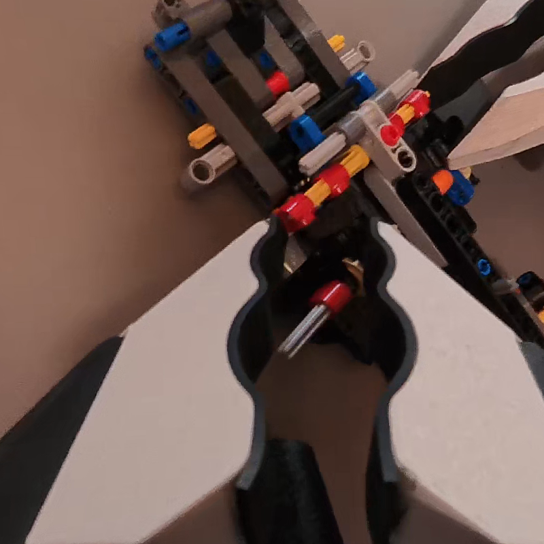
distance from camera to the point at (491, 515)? 0.063 m
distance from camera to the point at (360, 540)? 0.159 m
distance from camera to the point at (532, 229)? 0.226 m
